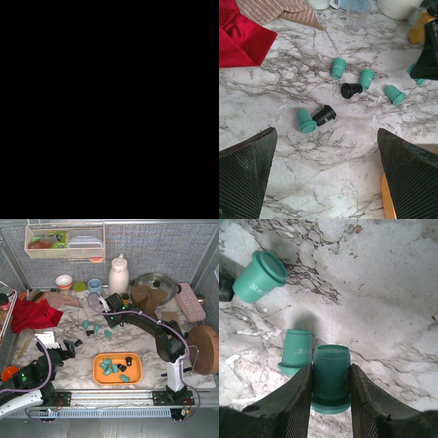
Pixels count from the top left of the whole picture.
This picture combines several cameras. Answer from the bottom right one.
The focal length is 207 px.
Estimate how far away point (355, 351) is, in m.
0.223
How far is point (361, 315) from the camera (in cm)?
21.2
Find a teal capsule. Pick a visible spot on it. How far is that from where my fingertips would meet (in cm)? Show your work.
Where the fingertips would meet: pixel (326, 370), depth ≈ 14.9 cm
Teal capsule: pixel (330, 387), depth ≈ 13.7 cm
Ahead = object depth − fingertip depth = 13.7 − 14.9 = -1.2 cm
Right of the fingertips ≈ 0.3 cm
Down from the fingertips ≈ 1.0 cm
Straight-line distance = √(ahead² + right² + down²) = √((-1.2)² + 0.3² + 1.0²) = 1.6 cm
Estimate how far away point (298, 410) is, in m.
0.082
